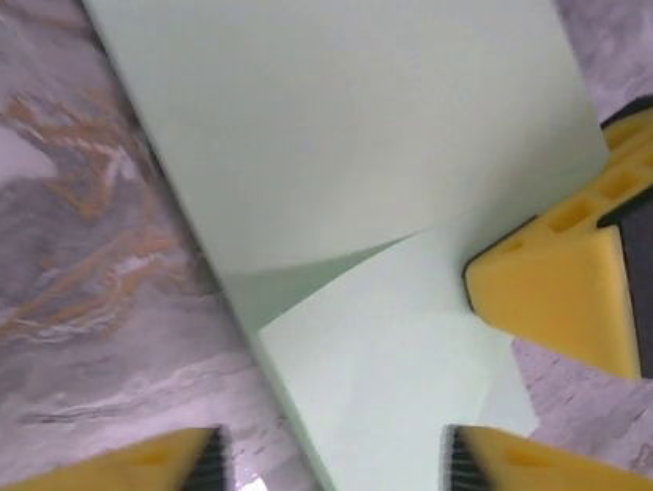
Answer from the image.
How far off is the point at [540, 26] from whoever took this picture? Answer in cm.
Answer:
It's about 14.1 cm away.
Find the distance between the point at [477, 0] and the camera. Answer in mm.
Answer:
The camera is 138 mm from the point at [477, 0].
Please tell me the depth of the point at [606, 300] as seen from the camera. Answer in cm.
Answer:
Maybe 12.5 cm.
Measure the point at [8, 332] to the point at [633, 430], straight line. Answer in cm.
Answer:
Best guess: 24.5 cm.
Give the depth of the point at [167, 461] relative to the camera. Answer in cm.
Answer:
Approximately 7.7 cm.
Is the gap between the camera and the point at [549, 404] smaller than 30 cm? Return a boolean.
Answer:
true
